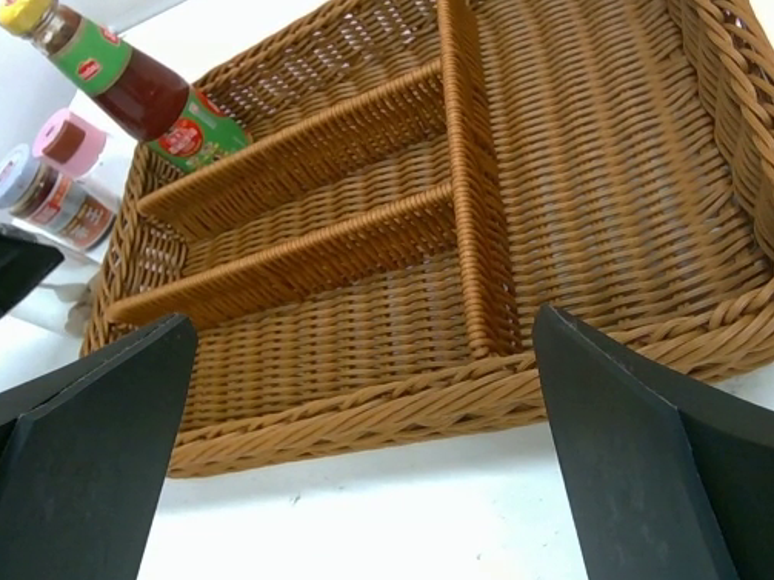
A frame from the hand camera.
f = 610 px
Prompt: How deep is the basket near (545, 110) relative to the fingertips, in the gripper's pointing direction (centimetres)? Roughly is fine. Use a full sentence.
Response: Projected onto the approach axis, the distance from the fingertips to the basket comes to 19 centimetres.

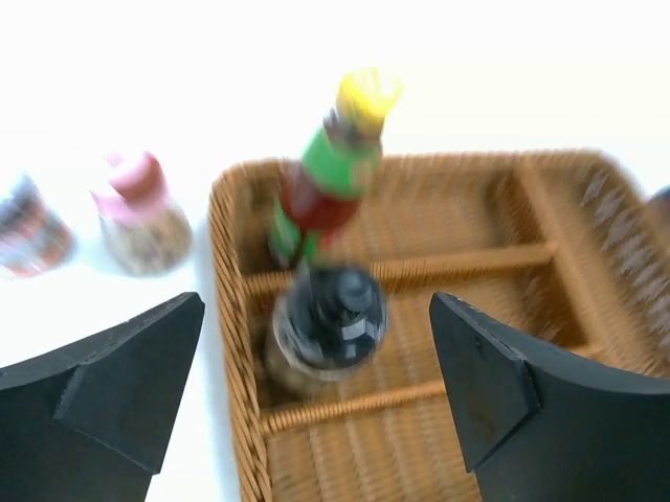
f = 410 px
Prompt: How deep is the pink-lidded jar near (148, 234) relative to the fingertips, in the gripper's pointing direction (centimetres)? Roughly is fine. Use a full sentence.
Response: Projected onto the approach axis, the distance from the fingertips to the pink-lidded jar near (148, 234) comes to 10 centimetres.

